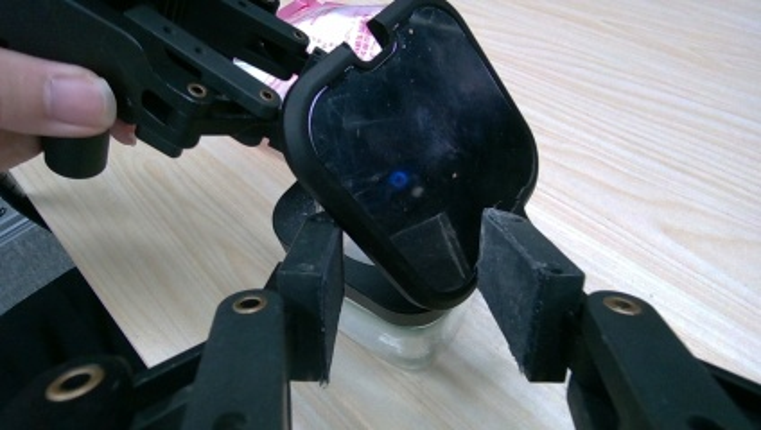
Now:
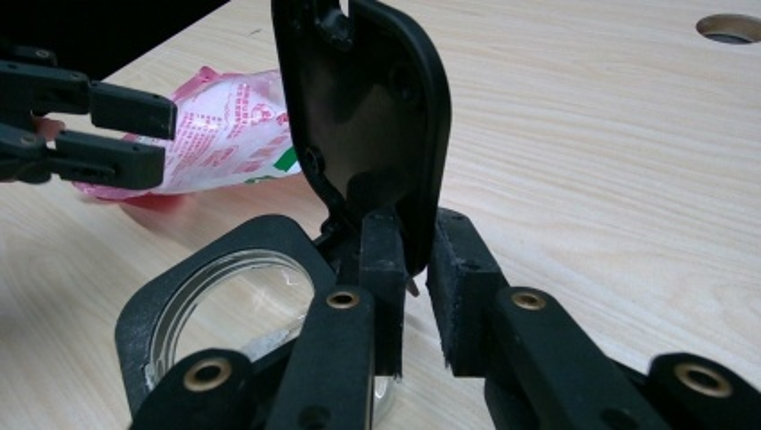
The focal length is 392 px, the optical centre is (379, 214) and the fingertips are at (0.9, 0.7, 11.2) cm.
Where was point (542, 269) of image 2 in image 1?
[655, 242]
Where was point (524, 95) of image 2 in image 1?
[638, 75]
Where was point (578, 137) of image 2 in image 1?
[693, 123]
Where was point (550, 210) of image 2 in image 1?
[663, 189]
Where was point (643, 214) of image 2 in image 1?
[759, 207]
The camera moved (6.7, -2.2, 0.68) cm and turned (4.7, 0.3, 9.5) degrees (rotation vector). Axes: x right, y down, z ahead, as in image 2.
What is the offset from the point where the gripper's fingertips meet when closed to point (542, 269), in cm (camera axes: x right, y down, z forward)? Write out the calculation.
Same point in image 1: (655, 242)
Lens distortion: small
Corrected for the turn = (655, 242) rotated by (-4.7, -0.3, -9.5) degrees = (657, 228)
Shift in x = 657 - 542 = 115 px
Pixels from centre = 657 - 379 = 278 px
Depth = (focal length * move right - pixels from centre * move ahead) / shift = (392 * 6.7 - 278 * 0.68) / 115 = (2626.4 - 189.04) / 115 = 2437.36 / 115 = 21.2 cm
Right of the camera = (x - centre x) * depth / focal length = (542 - 379) * 21.2 / 392 = 8.8 cm
Down from the camera = (y - centre y) * depth / focal length = (269 - 214) * 21.2 / 392 = 3.0 cm
Offset = (right, down, depth) - fingertips = (8.8, 3.0, 21.2) - (0.9, 0.7, 11.2) = (7.9, 2.3, 10.0) cm
Would closing now pinch that exact spot? no
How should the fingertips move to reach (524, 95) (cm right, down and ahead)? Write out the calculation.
Same point in image 1: (638, 75)
Lens distortion: small
Corrected for the turn = (638, 75) rotated by (-4.7, -0.3, -9.5) degrees = (605, 72)
Shift in x = 605 - 524 = 81 px
Pixels from centre = 605 - 379 = 226 px
Depth = (focal length * move right - pixels from centre * move ahead) / shift = (392 * 6.7 - 226 * 0.68) / 81 = (2626.4 - 153.68) / 81 = 2472.72 / 81 = 30.5 cm
Right of the camera = (x - centre x) * depth / focal length = (524 - 379) * 30.5 / 392 = 11.3 cm
Down from the camera = (y - centre y) * depth / focal length = (95 - 214) * 30.5 / 392 = -9.3 cm
Offset = (right, down, depth) - fingertips = (11.3, -9.3, 30.5) - (0.9, 0.7, 11.2) = (10.4, -10.0, 19.3) cm
Would closing now pinch that exact spot? no
